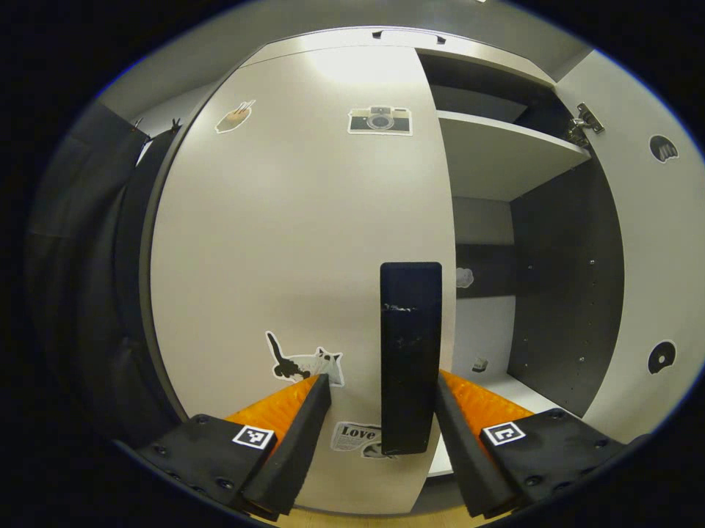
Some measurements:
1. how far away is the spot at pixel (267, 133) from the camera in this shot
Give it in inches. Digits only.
6.1
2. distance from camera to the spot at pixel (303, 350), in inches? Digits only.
5.5
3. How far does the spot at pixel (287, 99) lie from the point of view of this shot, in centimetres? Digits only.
15.7
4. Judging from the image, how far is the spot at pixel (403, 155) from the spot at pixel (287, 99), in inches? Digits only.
5.1
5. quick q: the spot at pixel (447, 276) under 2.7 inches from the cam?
no
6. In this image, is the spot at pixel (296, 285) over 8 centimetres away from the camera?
yes
